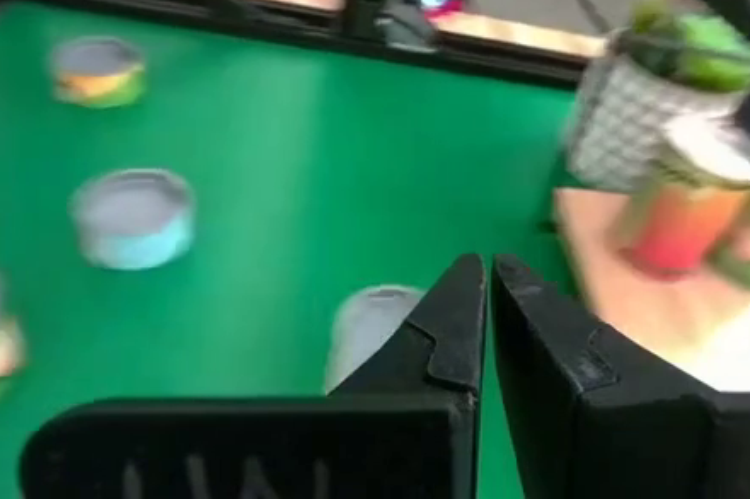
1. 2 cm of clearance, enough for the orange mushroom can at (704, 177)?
nope
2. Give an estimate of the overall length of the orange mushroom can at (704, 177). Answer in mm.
110 mm
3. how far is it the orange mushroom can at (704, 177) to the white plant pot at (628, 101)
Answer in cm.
14.8 cm
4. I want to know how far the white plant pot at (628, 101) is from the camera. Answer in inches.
18.5 in
